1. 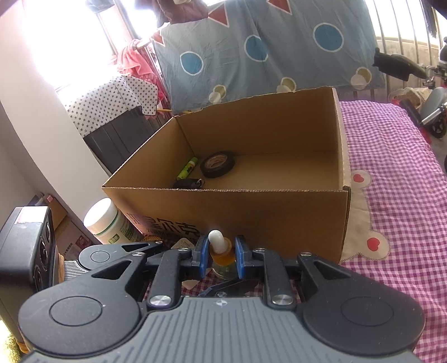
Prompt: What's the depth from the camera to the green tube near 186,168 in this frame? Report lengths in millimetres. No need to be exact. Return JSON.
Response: {"result_mm": 416}

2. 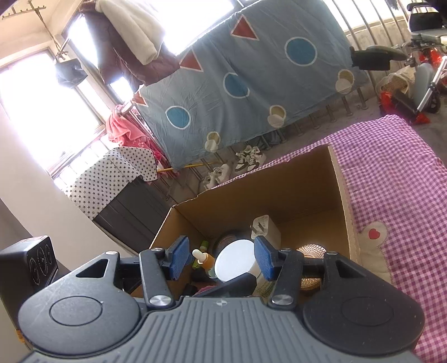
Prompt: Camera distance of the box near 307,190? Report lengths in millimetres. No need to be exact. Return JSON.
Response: {"result_mm": 281}

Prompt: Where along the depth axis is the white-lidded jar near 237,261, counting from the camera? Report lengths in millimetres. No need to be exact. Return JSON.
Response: {"result_mm": 200}

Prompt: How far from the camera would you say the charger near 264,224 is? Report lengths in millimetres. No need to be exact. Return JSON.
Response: {"result_mm": 298}

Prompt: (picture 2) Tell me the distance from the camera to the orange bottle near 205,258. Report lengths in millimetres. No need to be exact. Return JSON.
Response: {"result_mm": 273}

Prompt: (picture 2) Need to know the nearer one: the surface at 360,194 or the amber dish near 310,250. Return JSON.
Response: {"result": "amber dish near 310,250"}

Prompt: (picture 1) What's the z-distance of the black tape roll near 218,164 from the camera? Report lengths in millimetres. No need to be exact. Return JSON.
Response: {"result_mm": 388}

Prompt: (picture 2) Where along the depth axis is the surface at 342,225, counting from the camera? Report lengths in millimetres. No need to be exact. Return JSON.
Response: {"result_mm": 259}

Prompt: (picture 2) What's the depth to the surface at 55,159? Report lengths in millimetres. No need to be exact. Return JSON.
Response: {"result_mm": 1375}

